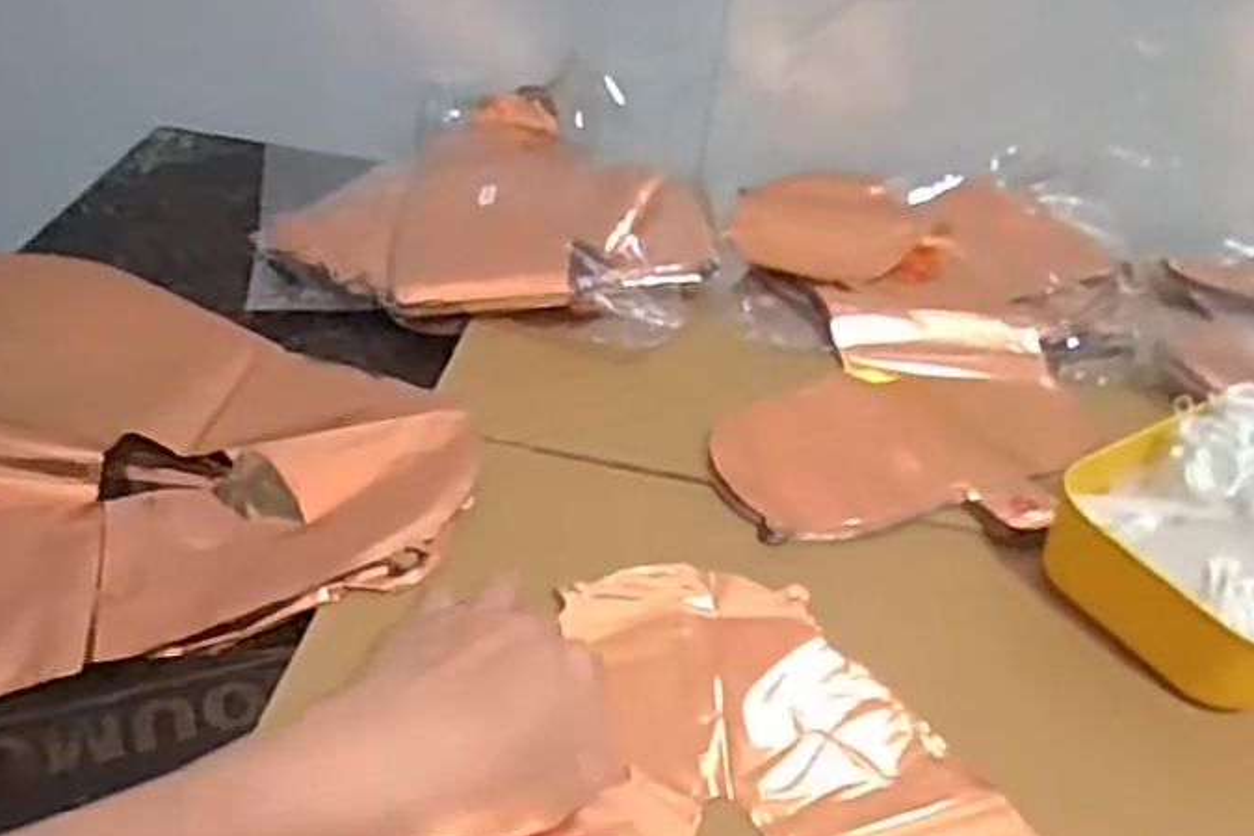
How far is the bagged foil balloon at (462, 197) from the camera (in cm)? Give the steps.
Opposite edges: (255, 236), (713, 236)
Real size ≈ 33.2 cm
Size in the image = 713 - 255 = 458 px
Focal length ≈ 1100 px
Depth = focal length * real size / size in the image = 1100 * 33.2 / 458 = 79.7 cm
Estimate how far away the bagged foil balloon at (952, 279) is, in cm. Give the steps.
Opposite edges: (734, 248), (1116, 258)
Real size ≈ 26.7 cm
Size in the image = sqrt((1116 - 734)^2 + (258 - 248)^2) = 382 px
Depth = focal length * real size / size in the image = 1100 * 26.7 / 382 = 76.9 cm
